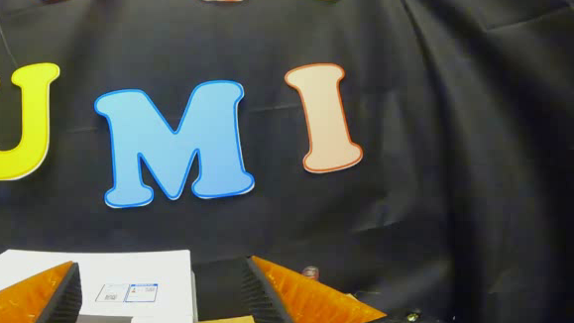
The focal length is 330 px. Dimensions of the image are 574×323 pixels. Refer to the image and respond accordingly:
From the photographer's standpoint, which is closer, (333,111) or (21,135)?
(21,135)

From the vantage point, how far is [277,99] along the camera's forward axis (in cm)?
76.9

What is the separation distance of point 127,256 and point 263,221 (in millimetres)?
329

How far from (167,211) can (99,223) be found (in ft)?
0.523

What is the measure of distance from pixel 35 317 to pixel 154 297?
1.184 ft

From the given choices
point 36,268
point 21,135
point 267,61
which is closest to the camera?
point 36,268

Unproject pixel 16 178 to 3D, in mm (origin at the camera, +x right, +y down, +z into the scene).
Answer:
(-591, 62, 517)

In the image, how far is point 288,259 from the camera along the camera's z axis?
0.775 m

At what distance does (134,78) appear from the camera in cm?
63.4

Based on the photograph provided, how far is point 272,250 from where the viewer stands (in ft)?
2.496

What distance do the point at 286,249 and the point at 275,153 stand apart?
270 mm

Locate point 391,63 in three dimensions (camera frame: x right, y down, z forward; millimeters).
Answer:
(324, -294, 853)

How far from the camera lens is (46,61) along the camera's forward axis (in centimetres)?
54.3

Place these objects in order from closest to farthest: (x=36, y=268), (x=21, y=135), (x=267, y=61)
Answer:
(x=36, y=268)
(x=21, y=135)
(x=267, y=61)

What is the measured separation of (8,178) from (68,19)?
1.572 feet

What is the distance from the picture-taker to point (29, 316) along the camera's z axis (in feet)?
0.235

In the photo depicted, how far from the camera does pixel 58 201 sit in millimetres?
567

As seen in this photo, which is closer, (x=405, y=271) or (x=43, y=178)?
(x=43, y=178)

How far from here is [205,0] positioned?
27.62 inches

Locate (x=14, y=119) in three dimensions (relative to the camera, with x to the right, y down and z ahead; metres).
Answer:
(-0.606, -0.102, 0.515)

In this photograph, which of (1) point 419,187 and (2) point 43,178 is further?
(1) point 419,187

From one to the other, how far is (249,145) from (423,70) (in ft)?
1.843

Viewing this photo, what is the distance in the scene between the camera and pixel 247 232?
73.9 centimetres
